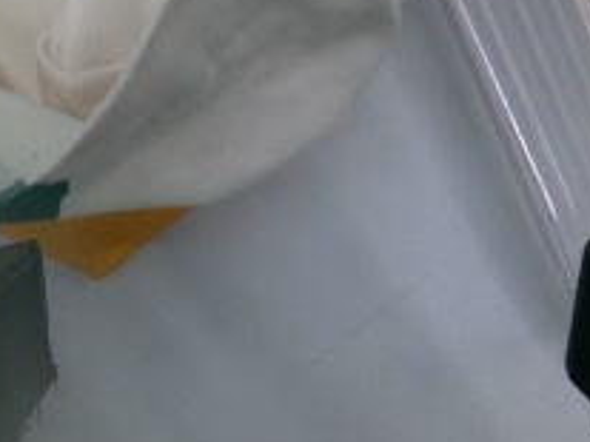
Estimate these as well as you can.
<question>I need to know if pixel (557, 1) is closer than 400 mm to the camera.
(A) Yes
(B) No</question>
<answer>A</answer>
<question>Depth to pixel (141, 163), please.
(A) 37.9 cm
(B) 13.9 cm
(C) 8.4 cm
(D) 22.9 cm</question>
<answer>B</answer>
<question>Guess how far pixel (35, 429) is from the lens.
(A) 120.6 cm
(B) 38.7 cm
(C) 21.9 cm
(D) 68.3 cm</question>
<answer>C</answer>
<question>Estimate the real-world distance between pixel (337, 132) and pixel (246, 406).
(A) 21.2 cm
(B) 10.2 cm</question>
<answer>B</answer>
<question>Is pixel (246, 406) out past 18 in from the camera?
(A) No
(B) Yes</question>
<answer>A</answer>
